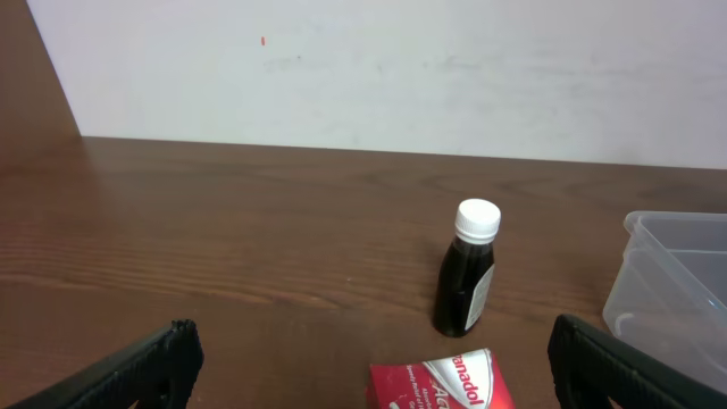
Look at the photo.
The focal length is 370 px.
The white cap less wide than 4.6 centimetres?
yes
